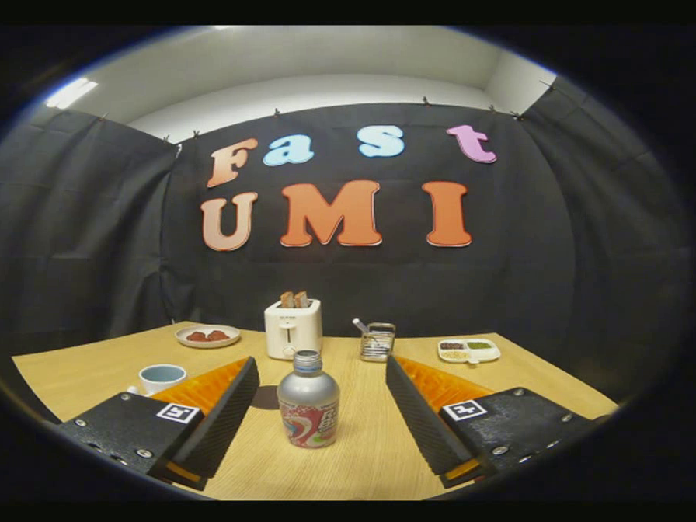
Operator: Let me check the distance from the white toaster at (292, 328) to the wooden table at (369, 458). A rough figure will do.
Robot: Approximately 383 millimeters
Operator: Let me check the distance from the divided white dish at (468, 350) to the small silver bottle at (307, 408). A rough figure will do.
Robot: Approximately 527 millimeters
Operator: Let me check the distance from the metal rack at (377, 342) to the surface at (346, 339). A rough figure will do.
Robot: Approximately 190 millimeters
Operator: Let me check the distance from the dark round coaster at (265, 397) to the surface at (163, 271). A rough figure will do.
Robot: Approximately 929 millimeters
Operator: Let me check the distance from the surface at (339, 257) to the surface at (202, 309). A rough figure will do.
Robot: Approximately 667 millimeters
